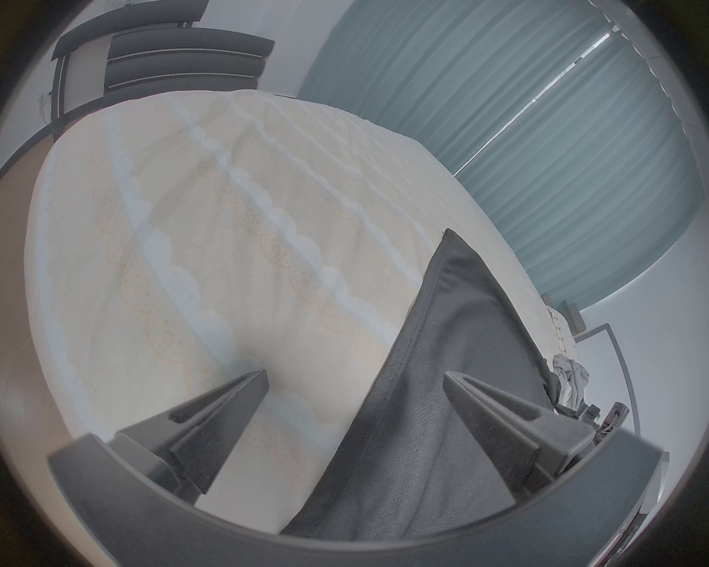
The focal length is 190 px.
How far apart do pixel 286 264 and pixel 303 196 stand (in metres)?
0.07

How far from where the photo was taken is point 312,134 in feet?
0.76

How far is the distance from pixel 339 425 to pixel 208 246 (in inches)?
4.80

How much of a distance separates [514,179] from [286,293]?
1647 millimetres

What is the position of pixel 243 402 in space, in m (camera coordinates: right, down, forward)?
(-0.046, 0.049, 0.064)

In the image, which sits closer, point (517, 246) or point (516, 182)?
point (516, 182)

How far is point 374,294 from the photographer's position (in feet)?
0.47

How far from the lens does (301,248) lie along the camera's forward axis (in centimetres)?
12.6

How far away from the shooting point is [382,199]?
0.23 meters

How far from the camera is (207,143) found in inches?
4.71

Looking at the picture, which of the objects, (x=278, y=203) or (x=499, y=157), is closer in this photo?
(x=278, y=203)

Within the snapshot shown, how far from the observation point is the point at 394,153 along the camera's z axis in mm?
426

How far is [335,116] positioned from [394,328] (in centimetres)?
46.7

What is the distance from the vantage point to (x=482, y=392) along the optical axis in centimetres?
6.4

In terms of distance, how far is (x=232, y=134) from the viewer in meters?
0.14

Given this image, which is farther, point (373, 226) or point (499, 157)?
point (499, 157)

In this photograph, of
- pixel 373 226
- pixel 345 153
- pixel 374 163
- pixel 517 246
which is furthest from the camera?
pixel 517 246

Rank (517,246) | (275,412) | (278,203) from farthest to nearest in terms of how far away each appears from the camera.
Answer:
(517,246)
(278,203)
(275,412)

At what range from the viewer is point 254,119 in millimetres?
175

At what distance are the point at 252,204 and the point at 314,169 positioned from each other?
98mm

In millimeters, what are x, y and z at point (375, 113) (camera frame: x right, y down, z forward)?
(175, -1358, 1203)

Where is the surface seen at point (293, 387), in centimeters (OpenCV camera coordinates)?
(-3.0, 5.2, 8.6)

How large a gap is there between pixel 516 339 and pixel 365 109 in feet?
5.93
